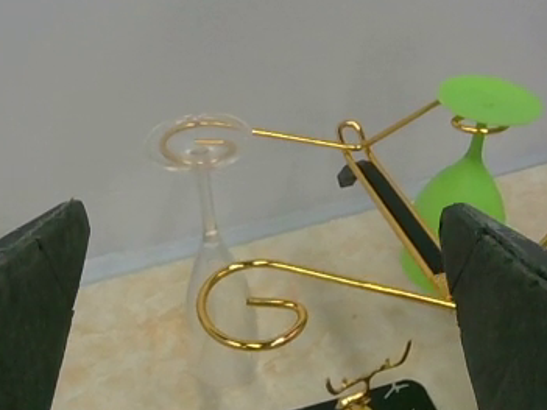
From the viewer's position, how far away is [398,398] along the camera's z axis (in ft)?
1.827

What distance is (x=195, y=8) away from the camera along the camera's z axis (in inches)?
22.97

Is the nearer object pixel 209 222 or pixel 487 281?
pixel 487 281

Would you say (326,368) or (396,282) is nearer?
(326,368)

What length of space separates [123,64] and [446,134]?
1.399ft

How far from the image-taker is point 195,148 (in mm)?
392

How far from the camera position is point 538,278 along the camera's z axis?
9.9cm

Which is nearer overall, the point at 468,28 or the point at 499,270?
the point at 499,270

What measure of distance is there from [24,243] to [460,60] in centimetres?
69.9

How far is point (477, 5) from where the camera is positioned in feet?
2.270

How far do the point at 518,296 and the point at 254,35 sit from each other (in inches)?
21.81

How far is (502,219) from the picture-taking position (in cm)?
49.5

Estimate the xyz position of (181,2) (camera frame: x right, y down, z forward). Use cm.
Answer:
(-9.0, -19.7, 57.5)

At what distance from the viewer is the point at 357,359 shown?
613mm

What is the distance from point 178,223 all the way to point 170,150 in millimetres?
355

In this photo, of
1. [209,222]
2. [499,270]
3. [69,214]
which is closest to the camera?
[499,270]

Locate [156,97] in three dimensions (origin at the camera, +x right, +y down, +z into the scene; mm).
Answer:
(-122, -113, 628)

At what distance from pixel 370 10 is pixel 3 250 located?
60.1cm

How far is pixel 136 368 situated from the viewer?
611mm

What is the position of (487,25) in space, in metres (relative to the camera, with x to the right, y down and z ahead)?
(0.256, -0.214, 0.714)

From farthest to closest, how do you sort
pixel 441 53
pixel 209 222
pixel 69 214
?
1. pixel 441 53
2. pixel 209 222
3. pixel 69 214

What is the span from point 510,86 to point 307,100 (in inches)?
10.72

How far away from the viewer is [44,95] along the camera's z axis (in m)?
0.586
